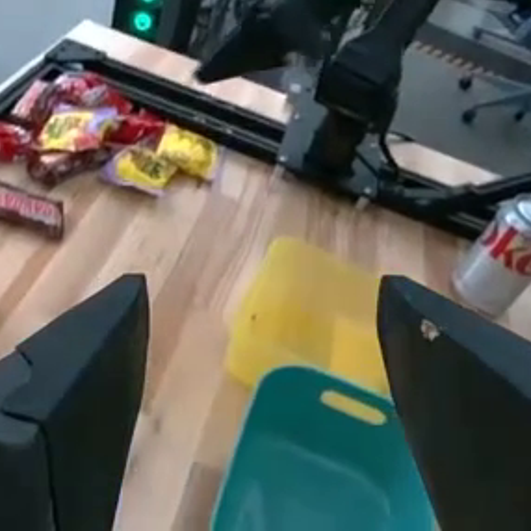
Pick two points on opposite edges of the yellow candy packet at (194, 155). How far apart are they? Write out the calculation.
Physical size ≈ 7.6 cm
Edges: (160, 138), (218, 167)
Size in pixels = √((218 - 160)² + (167 - 138)²) = 65 px
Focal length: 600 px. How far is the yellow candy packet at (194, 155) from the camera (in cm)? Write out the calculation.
Distance = focal length × physical size / size in pixels = 600 × 7.6 / 65 = 70.2 cm
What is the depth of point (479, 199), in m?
0.708
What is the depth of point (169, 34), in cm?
221.5
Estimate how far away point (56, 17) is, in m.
2.786
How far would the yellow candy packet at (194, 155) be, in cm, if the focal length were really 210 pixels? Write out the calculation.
Distance = focal length × physical size / size in pixels = 210 × 7.6 / 65 = 24.6 cm
